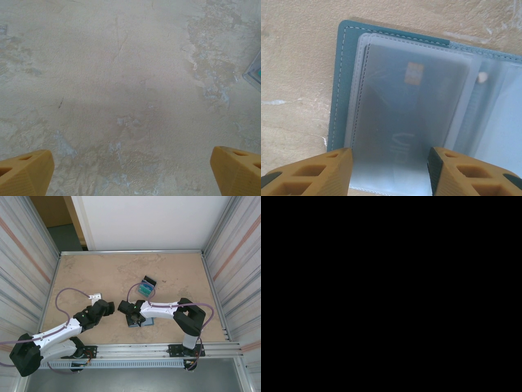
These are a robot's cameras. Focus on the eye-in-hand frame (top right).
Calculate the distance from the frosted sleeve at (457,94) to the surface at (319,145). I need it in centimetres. 9.3 centimetres
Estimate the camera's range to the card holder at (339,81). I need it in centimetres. 9.2 centimetres
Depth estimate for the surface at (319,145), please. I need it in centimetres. 10.7 centimetres
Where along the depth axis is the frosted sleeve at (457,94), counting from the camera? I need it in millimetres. 90 millimetres
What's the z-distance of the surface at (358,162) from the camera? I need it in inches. 4.0 inches
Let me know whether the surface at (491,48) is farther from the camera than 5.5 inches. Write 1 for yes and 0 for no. 0
